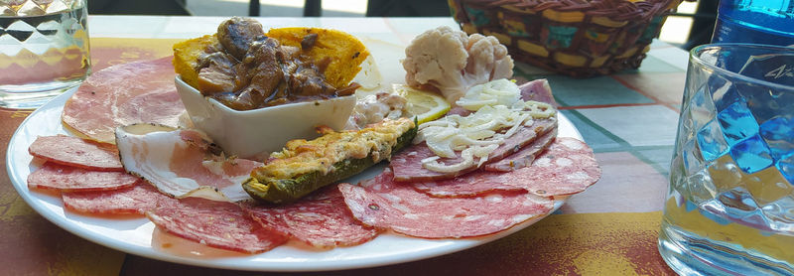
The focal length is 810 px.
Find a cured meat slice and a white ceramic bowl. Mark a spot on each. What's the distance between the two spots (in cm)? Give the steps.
Cured meat slice: pixel (439, 211), depth: about 37.4 cm
White ceramic bowl: pixel (261, 120), depth: about 42.4 cm
Offset across the image: about 10.0 cm
Depth offset = 42.4 - 37.4 = 5.0 cm
Straight-line distance = sqrt(offset across the image^2 + depth offset^2) = sqrt(10.0^2 + 5.0^2) = 11.2 cm
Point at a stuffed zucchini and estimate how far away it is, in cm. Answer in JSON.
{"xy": [326, 160], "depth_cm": 39.0}
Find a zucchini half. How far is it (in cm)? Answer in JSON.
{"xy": [316, 179], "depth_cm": 38.1}
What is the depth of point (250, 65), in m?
0.440
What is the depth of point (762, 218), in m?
0.335
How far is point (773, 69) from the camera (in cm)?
38.5
